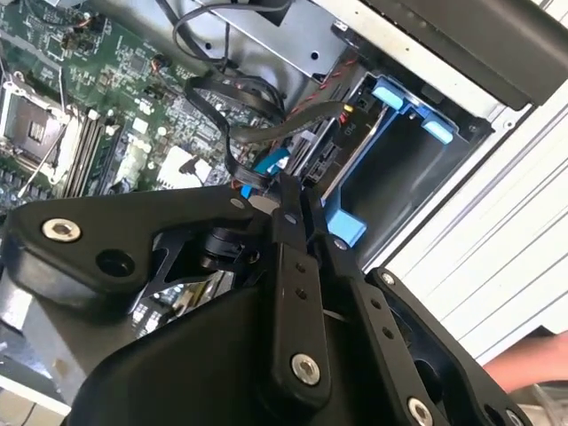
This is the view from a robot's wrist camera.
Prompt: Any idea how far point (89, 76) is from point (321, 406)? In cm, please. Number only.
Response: 37.4

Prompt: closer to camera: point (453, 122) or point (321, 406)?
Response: point (321, 406)

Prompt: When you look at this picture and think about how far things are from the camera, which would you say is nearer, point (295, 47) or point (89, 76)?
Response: point (295, 47)

